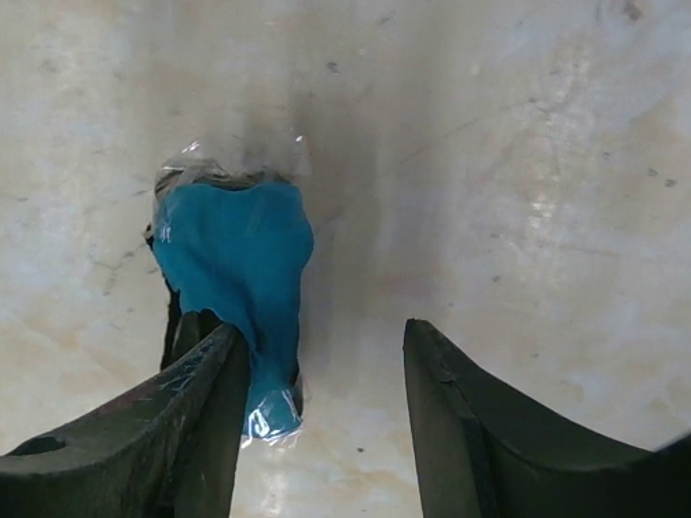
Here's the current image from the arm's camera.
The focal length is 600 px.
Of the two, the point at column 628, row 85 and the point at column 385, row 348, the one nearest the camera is the point at column 628, row 85.
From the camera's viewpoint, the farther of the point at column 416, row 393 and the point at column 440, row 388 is the point at column 416, row 393.
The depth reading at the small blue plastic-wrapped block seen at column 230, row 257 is 14.1 cm.
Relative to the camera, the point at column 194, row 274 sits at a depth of 13.9 cm.
